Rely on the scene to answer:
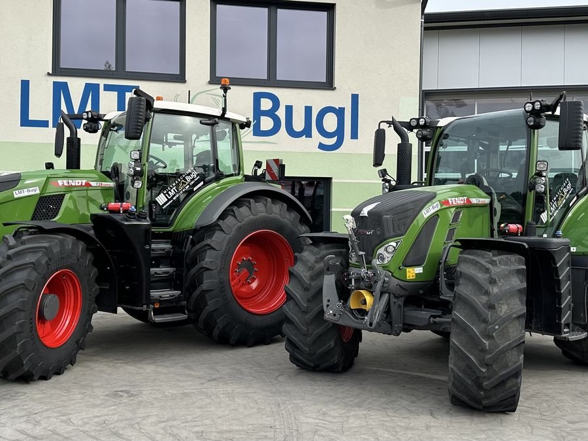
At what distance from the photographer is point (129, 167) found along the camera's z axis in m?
6.80

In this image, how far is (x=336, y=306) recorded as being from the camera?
5338mm

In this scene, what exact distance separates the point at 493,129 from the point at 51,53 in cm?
729

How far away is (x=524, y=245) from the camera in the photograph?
4.90m

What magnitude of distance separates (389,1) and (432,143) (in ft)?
18.2

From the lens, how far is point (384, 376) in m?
5.84

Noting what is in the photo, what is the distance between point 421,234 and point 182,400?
2.20 meters

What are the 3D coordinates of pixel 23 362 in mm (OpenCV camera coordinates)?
(-2073, 1090, 5212)

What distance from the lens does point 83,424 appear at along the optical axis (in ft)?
14.7

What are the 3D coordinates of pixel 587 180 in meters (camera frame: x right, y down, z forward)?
(2.76, -0.38, 6.54)

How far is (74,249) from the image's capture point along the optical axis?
563 centimetres

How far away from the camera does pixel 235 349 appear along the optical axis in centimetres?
694

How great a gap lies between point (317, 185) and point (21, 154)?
474 cm

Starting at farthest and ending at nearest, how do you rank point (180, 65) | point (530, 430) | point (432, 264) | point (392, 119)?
point (180, 65)
point (392, 119)
point (432, 264)
point (530, 430)

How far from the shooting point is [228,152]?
25.3ft

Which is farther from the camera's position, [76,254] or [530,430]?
[76,254]

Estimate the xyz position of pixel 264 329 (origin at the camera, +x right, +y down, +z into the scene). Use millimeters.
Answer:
(-310, 1138, 7162)

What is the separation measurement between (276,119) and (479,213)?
19.8ft

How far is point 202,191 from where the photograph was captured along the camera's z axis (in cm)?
725

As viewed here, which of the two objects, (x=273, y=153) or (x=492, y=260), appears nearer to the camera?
(x=492, y=260)

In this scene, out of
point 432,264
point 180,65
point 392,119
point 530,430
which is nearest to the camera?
point 530,430

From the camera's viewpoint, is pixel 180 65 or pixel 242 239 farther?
pixel 180 65

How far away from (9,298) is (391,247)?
9.48 ft
